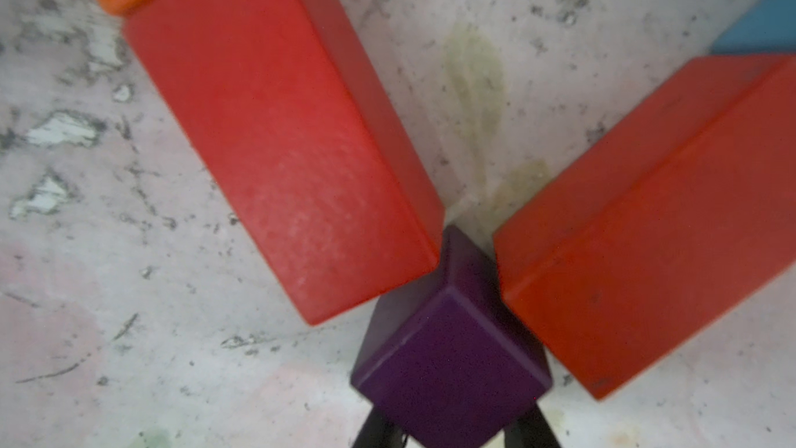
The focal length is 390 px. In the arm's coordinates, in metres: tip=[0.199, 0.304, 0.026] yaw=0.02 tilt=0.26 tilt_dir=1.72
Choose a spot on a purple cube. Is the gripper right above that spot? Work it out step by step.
Purple cube: at (450, 375)
Spot straight below the gripper: (451, 405)
Gap right in the picture ≈ 0.000 m
Gap up in the picture ≈ 0.020 m
Picture right, in the arm's axes = (cos(yaw), sin(yaw)) = (cos(0.02), sin(0.02)) = (1.000, 0.020)
Picture up, in the arm's axes = (-sin(yaw), cos(yaw)) = (-0.020, 1.000)
Move = gap right × picture right + gap up × picture up = 0.000 × (1.000, 0.020) + 0.020 × (-0.020, 1.000) = (0.000, 0.020) m
Target = tip + move = (0.199, 0.304) + (0.000, 0.020) = (0.199, 0.324) m
Length of the move = √(0.000² + 0.020²) = 0.02000 m
Lined up (within 0.02 m)? 0.02000 ≥ 0.02, so no
